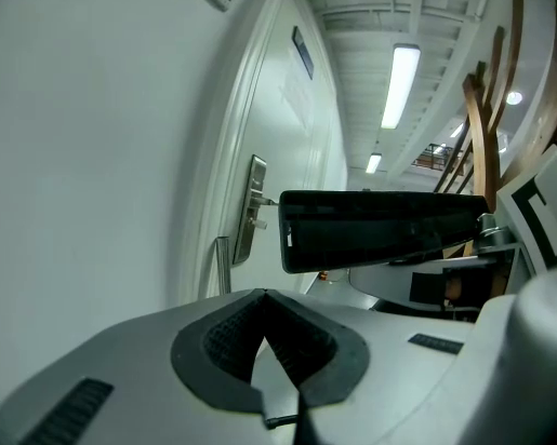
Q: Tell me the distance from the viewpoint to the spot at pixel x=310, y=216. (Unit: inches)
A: about 4.0 in
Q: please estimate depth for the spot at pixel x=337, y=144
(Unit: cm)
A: about 170.3 cm
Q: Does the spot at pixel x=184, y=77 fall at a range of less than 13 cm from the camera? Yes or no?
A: no
